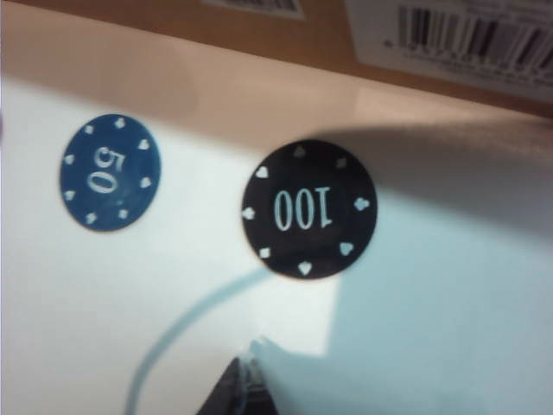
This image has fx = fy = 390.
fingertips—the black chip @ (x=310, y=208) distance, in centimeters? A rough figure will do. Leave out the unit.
4
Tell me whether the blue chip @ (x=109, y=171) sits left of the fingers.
yes
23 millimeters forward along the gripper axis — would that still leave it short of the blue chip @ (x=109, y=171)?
yes
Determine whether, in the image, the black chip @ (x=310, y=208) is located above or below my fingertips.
above
